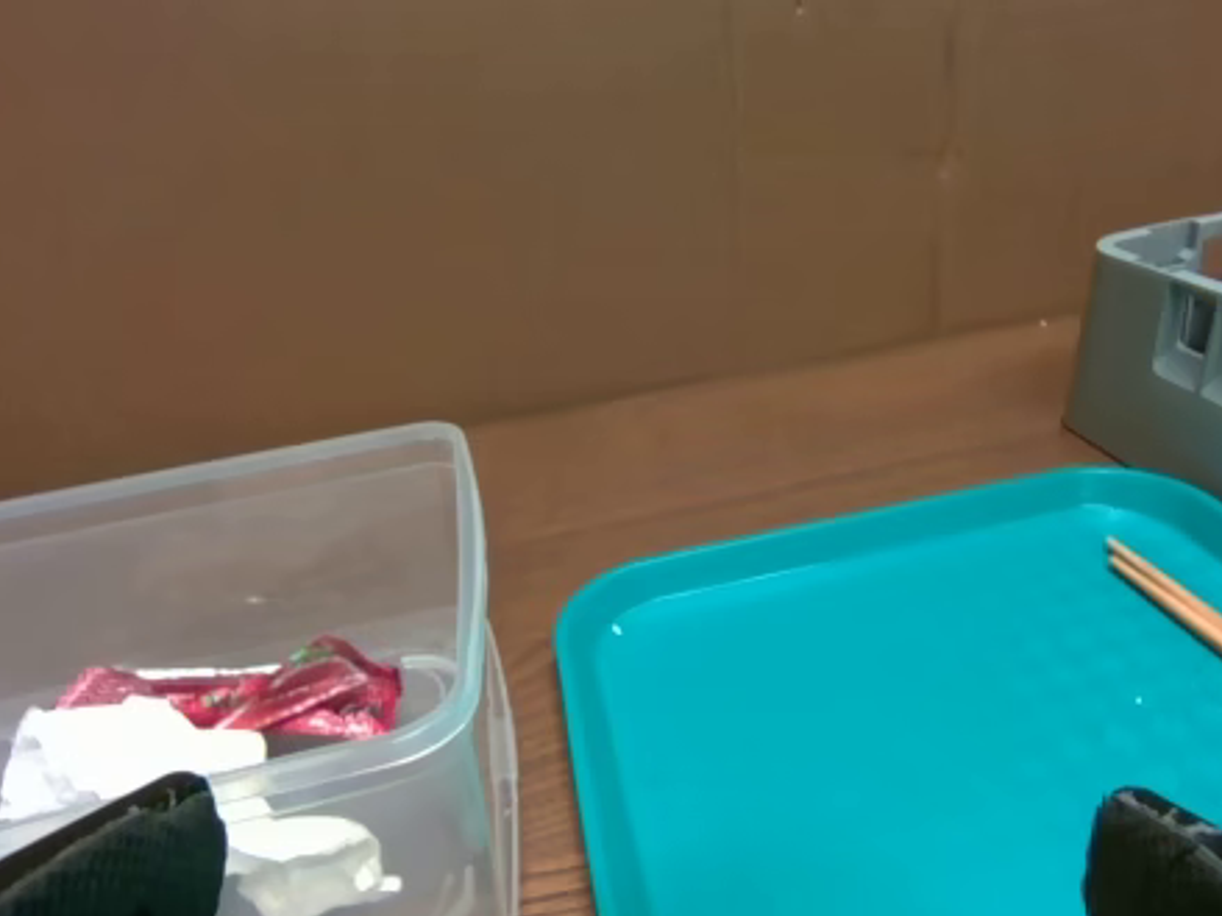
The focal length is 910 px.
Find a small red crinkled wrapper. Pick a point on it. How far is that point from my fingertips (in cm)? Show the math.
Where the fingertips would meet: pixel (650, 824), depth: about 9.5 cm
Small red crinkled wrapper: pixel (327, 694), depth: about 33.0 cm
Ahead = object depth - fingertip depth = 33.0 - 9.5 = 23.5 cm
Right of the fingertips: about -12.1 cm
Down from the fingertips: about 3.6 cm
Total distance = sqrt(ahead^2 + right^2 + down^2) = sqrt(23.5^2 + (-12.1)^2 + 3.6^2) = 26.7 cm
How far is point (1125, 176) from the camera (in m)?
0.62
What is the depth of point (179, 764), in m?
0.28
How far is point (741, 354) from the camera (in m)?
0.62
